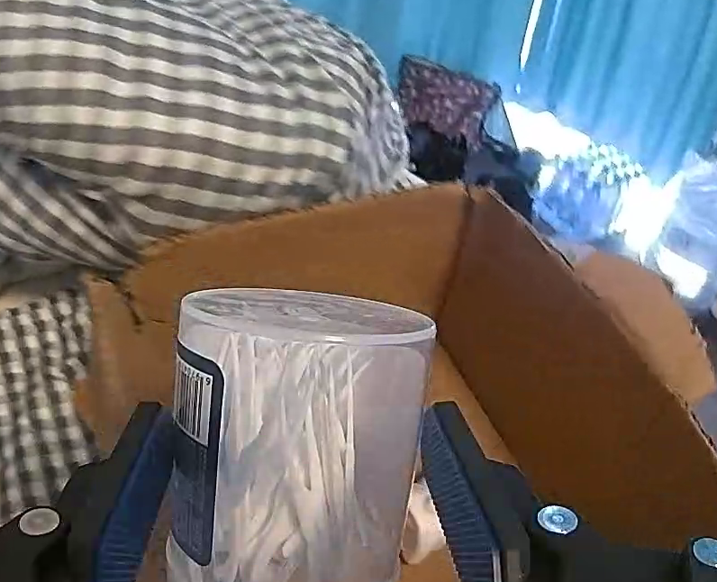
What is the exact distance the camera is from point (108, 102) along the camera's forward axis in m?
0.252

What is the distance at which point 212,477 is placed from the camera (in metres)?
0.099

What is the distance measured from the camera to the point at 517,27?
6.586 feet

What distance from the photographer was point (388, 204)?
1.108ft

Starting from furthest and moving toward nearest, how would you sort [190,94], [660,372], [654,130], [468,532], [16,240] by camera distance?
[654,130]
[16,240]
[190,94]
[660,372]
[468,532]

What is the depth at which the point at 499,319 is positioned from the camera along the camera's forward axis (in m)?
0.369

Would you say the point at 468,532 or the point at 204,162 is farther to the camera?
the point at 204,162

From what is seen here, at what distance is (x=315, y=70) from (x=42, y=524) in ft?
1.045

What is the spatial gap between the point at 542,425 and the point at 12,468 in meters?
0.362

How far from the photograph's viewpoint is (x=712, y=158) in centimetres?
144.6

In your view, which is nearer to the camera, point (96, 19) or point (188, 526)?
point (188, 526)

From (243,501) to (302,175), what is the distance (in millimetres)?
248

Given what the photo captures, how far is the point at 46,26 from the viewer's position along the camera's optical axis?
236 millimetres

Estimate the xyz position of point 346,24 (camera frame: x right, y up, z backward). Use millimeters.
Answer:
(-23, 839, -1621)

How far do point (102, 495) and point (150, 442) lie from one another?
0.064 feet

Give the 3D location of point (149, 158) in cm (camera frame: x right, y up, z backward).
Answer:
(-10.6, 6.8, -26.5)

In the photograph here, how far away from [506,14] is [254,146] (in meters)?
2.024

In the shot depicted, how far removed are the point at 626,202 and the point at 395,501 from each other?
6.110 feet

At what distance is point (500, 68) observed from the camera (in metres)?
2.129

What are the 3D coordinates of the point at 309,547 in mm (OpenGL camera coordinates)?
(-8, -48, -97)

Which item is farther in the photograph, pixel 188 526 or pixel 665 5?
pixel 665 5

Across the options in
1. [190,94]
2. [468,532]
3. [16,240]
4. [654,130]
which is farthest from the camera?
[654,130]

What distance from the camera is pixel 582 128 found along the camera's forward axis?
6.941ft
